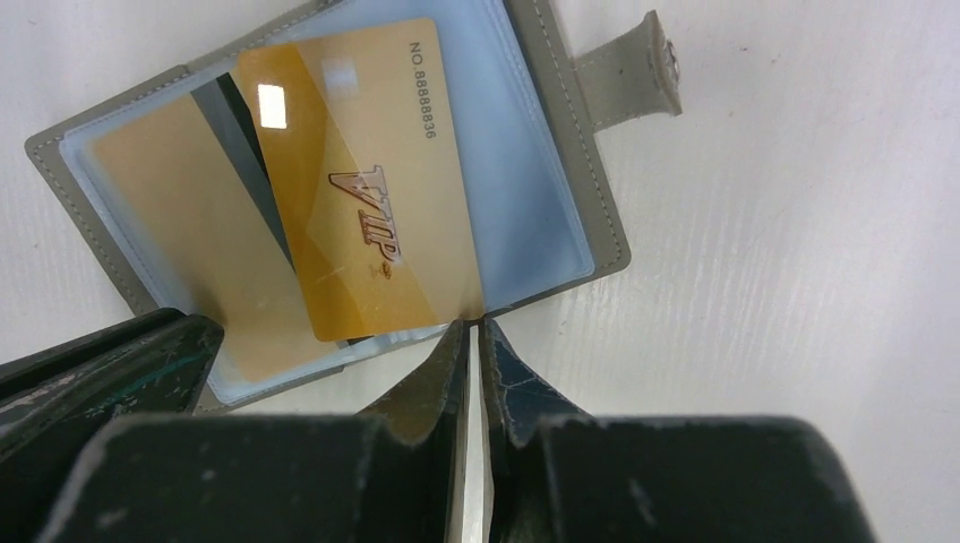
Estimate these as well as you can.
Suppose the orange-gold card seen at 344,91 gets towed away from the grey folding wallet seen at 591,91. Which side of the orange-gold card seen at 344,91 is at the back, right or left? Right
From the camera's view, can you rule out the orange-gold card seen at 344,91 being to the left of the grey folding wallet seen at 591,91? No
